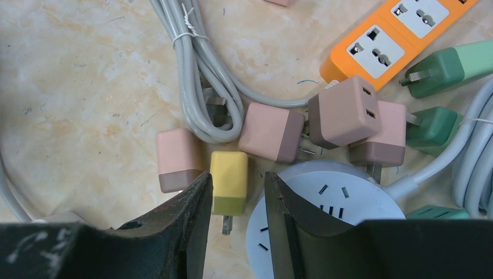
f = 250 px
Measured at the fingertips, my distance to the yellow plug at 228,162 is 1 inch.
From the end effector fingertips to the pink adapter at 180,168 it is 2 inches.
